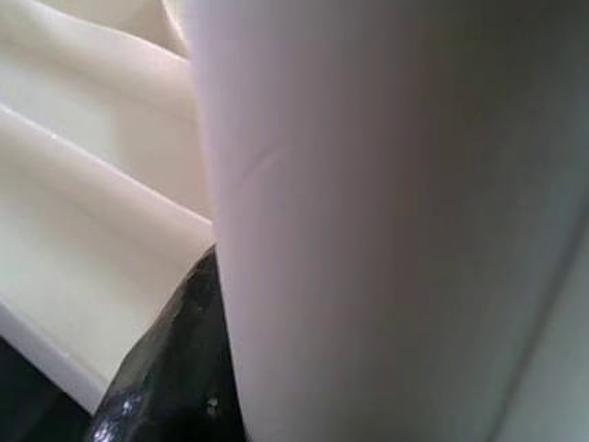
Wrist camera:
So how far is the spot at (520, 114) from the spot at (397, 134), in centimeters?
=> ~0.9 cm
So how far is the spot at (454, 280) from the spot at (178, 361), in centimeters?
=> ~3.1 cm
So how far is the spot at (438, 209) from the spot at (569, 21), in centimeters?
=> ~1.7 cm
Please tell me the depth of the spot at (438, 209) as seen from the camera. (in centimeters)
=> It's 4.5 cm away.
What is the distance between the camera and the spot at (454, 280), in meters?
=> Maybe 0.048 m.
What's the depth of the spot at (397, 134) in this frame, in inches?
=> About 1.7 in.
